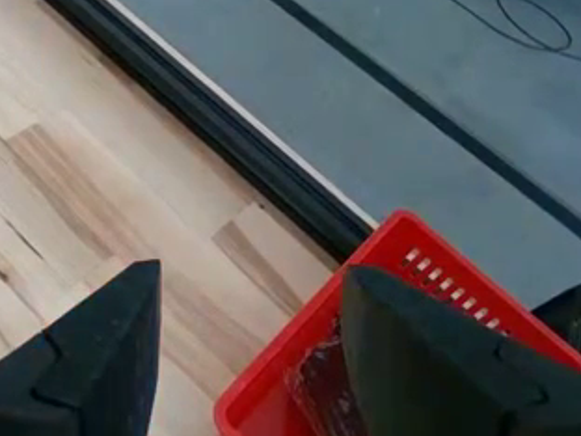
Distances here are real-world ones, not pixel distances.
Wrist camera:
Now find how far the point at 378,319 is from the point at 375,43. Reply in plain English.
Close to 207.0 cm.
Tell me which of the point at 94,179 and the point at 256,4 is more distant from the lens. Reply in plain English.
The point at 256,4 is the more distant one.
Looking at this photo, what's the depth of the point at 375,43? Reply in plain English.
I'd say 205.6 cm.
